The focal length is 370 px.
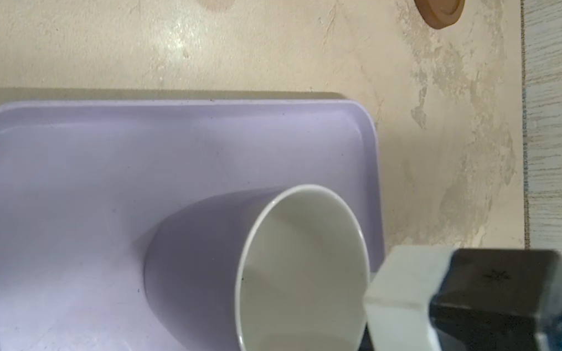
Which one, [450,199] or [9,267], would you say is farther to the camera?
[450,199]

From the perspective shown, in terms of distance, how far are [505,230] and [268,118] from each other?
18.62 inches

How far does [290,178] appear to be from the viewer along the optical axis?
0.28 m

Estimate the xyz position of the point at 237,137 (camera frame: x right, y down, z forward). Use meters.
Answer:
(-0.031, -0.023, 0.249)

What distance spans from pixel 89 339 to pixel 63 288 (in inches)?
1.13

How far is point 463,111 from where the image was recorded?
51.0 centimetres

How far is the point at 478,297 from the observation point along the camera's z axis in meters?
0.11

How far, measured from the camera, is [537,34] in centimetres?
70.7

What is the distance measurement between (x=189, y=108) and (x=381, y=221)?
8.05 inches

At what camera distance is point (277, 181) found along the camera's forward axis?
273mm

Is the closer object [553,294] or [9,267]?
[553,294]

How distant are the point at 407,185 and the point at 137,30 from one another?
30.1 cm

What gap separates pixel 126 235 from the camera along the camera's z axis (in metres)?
0.19

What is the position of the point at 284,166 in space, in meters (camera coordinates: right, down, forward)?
(0.000, -0.005, 0.280)

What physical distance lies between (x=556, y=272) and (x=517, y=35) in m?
0.64

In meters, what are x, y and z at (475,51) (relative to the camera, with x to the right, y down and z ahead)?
(0.232, -0.140, 0.541)

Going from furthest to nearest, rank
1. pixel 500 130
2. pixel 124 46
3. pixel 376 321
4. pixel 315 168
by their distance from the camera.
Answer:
pixel 500 130, pixel 315 168, pixel 124 46, pixel 376 321

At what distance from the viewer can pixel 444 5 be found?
46.4cm

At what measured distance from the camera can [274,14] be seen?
0.941ft

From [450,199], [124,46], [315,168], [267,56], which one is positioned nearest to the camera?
[124,46]

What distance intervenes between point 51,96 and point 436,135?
0.40m

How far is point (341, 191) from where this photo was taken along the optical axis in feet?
1.07

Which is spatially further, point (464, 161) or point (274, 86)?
point (464, 161)
